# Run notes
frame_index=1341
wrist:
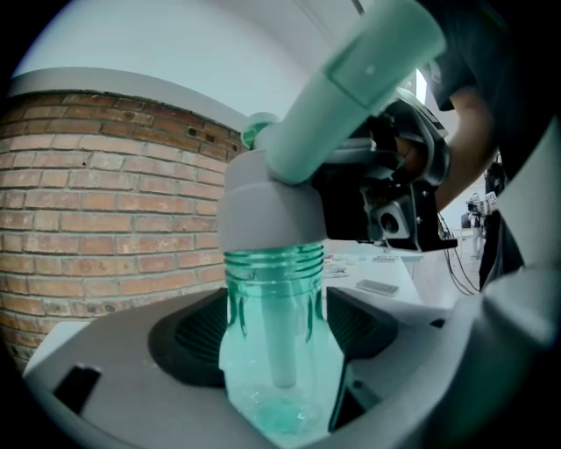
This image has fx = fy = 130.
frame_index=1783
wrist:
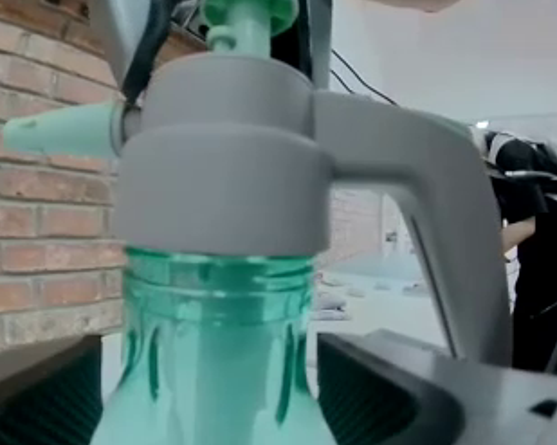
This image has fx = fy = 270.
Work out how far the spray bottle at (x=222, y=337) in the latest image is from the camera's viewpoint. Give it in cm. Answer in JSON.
{"value_cm": 5.4}

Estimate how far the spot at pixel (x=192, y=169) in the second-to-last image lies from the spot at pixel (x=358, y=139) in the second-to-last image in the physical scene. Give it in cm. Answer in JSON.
{"value_cm": 51.0}

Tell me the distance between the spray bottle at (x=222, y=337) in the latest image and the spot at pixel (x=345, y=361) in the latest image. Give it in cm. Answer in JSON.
{"value_cm": 4.2}

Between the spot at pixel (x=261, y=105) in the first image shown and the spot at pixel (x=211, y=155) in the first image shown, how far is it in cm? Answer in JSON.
{"value_cm": 32.9}

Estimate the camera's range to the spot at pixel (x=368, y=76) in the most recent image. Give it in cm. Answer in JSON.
{"value_cm": 204.1}

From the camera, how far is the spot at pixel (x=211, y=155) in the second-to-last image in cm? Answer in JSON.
{"value_cm": 45.6}

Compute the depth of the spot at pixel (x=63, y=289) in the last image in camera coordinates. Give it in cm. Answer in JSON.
{"value_cm": 35.9}

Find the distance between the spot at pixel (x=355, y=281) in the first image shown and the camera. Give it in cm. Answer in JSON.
{"value_cm": 49.9}

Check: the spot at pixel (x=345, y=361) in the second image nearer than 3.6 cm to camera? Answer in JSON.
{"value": false}

